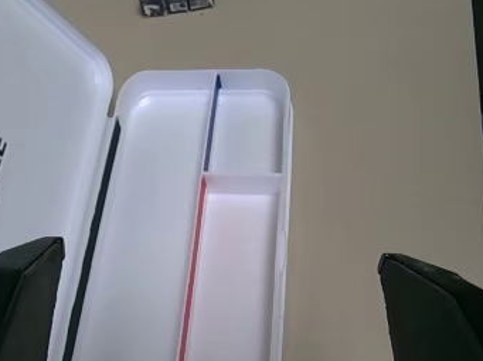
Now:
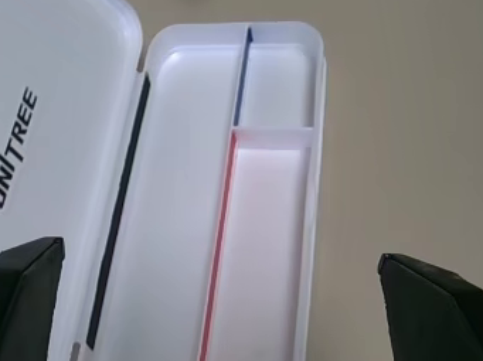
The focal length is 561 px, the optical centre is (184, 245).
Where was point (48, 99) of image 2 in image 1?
[18, 146]
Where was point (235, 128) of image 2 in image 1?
[205, 173]
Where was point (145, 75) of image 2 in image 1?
[115, 120]
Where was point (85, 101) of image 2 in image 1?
[55, 146]
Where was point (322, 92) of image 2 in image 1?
[289, 138]
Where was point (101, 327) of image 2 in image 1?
out of view
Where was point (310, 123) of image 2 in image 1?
[279, 169]
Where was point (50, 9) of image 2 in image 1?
[20, 56]
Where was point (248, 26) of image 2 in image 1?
[217, 73]
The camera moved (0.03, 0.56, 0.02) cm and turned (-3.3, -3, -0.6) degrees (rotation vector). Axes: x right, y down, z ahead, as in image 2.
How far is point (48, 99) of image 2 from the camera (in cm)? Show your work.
In image 1: (18, 146)
Lens distortion: small
With the camera's turn undone = (18, 146) rotated by (3.3, 3, 0.6) degrees = (49, 112)
Disparity in y = 112 - 99 = 13 px
Pixels from centre = 112 - 245 = -133 px
Depth = (focal length * move down - pixels from centre * move ahead) / disparity = (561 * 0.56 - (-133) * 0.02) / 13 = (314.16 - (-2.66)) / 13 = 316.82 / 13 = 24.4 cm
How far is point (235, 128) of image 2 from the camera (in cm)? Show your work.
In image 1: (205, 173)
Lens distortion: small
With the camera's turn undone = (205, 173) rotated by (3.3, 3, 0.6) degrees = (236, 140)
Disparity in y = 140 - 128 = 12 px
Pixels from centre = 140 - 245 = -105 px
Depth = (focal length * move down - pixels from centre * move ahead) / disparity = (561 * 0.56 - (-105) * 0.02) / 12 = (314.16 - (-2.1)) / 12 = 316.26 / 12 = 26.4 cm
